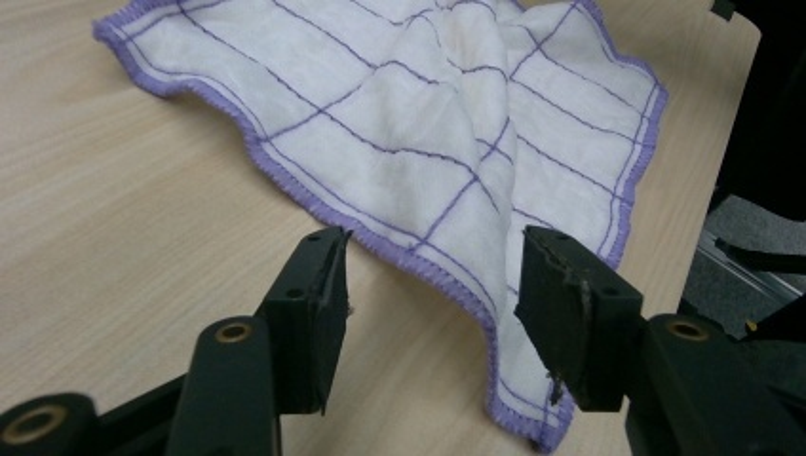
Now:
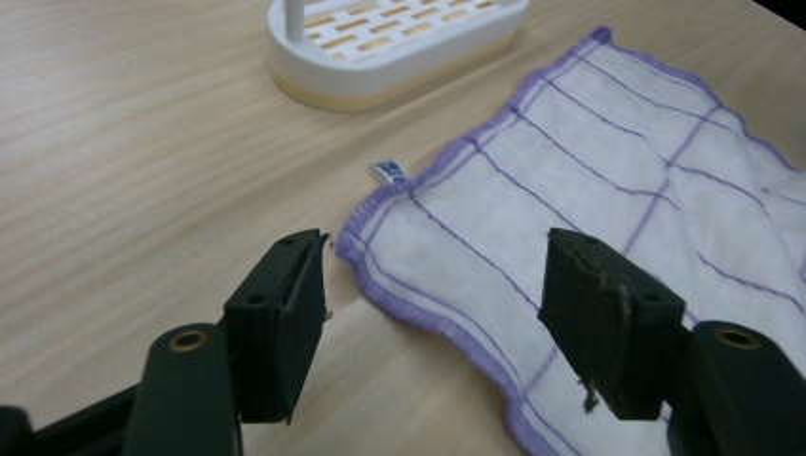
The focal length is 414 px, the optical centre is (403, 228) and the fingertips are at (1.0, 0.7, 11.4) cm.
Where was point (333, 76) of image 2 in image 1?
out of view
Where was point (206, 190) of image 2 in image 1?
out of view
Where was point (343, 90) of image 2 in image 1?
out of view
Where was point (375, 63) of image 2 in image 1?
out of view
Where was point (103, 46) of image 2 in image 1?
out of view
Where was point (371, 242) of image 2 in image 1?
[137, 37]
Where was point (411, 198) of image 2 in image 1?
[184, 14]
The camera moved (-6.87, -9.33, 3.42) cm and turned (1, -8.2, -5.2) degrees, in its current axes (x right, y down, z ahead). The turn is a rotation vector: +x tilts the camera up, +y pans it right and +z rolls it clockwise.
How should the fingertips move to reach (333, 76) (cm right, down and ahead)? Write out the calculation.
In image 1: out of view, so can't triangulate
Depth: about 17.9 cm
Right of the camera = (x - centre x) * depth / focal length = (333 - 403) * 17.9 / 414 = -3.0 cm
Down from the camera = (y - centre y) * depth / focal length = (76 - 228) * 17.9 / 414 = -6.6 cm
Offset = (right, down, depth) - fingertips = (-3.0, -6.6, 17.9) - (1.0, 0.7, 11.4) = (-4.0, -7.3, 6.5) cm
If I closed now, would that point be between the fingertips? no
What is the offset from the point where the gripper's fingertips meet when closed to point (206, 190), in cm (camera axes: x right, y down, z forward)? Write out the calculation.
In image 1: out of view, so can't triangulate
Depth: about 15.9 cm
Right of the camera = (x - centre x) * depth / focal length = (206 - 403) * 15.9 / 414 = -7.6 cm
Down from the camera = (y - centre y) * depth / focal length = (190 - 228) * 15.9 / 414 = -1.5 cm
Offset = (right, down, depth) - fingertips = (-7.6, -1.5, 15.9) - (1.0, 0.7, 11.4) = (-8.6, -2.2, 4.5) cm
If I closed now, would that point be between the fingertips? no
